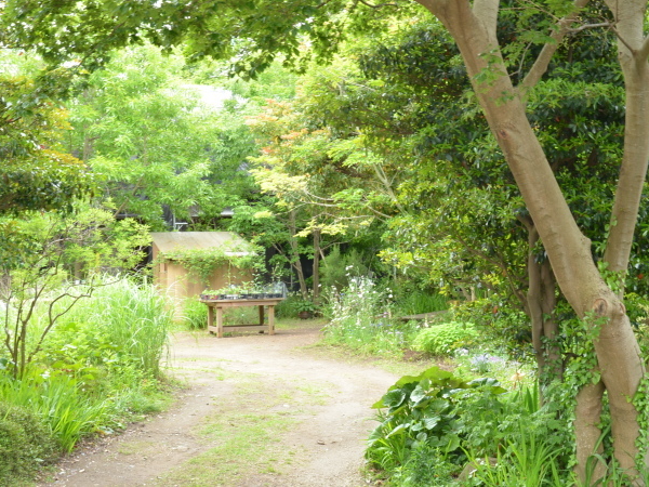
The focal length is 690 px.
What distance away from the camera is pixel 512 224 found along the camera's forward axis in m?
4.88

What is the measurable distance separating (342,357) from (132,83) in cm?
884

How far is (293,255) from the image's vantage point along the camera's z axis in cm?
1920

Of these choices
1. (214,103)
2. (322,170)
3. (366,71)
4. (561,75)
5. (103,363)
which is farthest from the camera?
(214,103)

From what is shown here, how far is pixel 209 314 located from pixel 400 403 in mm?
9990

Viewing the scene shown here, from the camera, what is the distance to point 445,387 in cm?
565

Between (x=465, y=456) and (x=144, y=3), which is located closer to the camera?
(x=144, y=3)

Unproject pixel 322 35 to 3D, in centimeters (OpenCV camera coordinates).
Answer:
(-1, -155, 518)

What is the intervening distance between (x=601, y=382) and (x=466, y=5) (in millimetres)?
2254

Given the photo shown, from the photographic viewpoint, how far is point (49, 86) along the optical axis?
4.27 metres

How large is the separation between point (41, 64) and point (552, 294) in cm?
1343

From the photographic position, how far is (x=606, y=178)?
4675 millimetres

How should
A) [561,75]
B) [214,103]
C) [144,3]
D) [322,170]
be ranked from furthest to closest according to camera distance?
[214,103]
[322,170]
[561,75]
[144,3]

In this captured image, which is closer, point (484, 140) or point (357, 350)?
point (484, 140)

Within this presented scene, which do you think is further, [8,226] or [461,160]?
[8,226]

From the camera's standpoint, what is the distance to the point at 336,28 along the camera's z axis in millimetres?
5300

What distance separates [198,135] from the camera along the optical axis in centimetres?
1799

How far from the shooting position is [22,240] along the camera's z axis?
20.8 ft

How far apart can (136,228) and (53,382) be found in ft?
31.3

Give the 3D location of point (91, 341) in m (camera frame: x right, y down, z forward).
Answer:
(-2.64, 1.11, 7.94)

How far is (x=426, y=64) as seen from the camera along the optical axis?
525cm

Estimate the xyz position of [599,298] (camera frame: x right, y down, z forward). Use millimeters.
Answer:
(1469, 291, 3666)

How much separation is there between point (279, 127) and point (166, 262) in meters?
5.43
